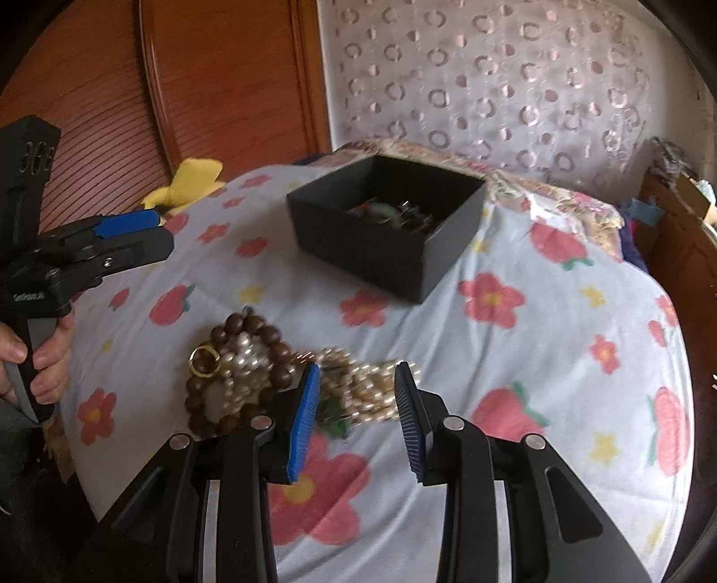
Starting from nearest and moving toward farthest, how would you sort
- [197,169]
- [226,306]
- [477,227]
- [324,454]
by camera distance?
[324,454]
[226,306]
[477,227]
[197,169]

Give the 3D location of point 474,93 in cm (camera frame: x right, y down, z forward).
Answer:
(78.1, -138.8, 131.2)

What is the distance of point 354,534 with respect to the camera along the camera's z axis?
96 millimetres

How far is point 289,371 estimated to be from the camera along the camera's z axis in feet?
0.48

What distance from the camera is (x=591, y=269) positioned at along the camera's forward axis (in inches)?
8.13

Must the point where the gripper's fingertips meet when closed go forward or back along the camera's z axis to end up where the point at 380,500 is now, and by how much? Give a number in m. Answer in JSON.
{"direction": "back", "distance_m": 0.021}

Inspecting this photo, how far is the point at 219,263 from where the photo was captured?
247mm

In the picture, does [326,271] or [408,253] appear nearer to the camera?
[408,253]

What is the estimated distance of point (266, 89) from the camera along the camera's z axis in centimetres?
81.9

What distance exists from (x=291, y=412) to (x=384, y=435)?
70 millimetres

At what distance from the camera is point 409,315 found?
0.19 metres

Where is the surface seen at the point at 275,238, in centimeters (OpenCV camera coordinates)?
(-8.3, -6.5, 26.7)

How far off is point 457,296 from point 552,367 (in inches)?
3.47

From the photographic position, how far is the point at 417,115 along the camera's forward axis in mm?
1630

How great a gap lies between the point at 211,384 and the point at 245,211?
9.57 inches

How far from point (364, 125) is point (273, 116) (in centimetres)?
120.5

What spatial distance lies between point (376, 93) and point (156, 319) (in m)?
2.15

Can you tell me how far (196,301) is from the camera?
213 millimetres

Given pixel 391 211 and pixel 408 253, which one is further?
pixel 391 211

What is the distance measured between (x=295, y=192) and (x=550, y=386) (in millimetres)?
237

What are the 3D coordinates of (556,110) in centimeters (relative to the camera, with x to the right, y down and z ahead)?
(128.1, -123.3, 108.0)

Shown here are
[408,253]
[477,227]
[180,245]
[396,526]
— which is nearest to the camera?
[396,526]

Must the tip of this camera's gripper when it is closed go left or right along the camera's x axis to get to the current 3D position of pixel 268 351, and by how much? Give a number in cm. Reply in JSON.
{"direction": "left", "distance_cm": 5.2}

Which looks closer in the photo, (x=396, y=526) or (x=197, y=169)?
(x=396, y=526)

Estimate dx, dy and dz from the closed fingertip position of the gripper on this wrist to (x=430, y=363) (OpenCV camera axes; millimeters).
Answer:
(43, 0, 31)

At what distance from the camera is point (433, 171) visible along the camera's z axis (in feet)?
0.78

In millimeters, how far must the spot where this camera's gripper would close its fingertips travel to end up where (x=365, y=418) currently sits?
23
